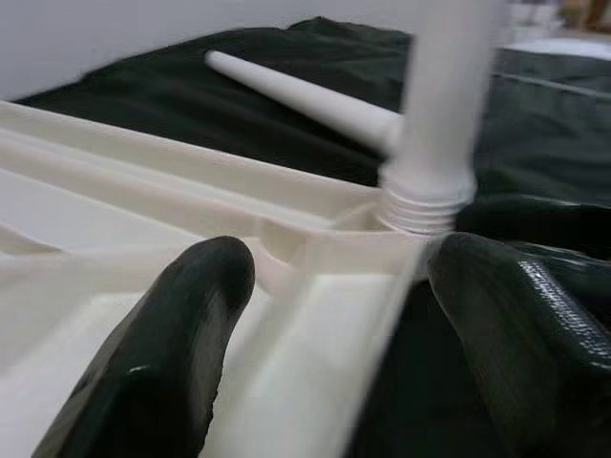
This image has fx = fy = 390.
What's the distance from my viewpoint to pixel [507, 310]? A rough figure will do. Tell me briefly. 3 inches, roughly.
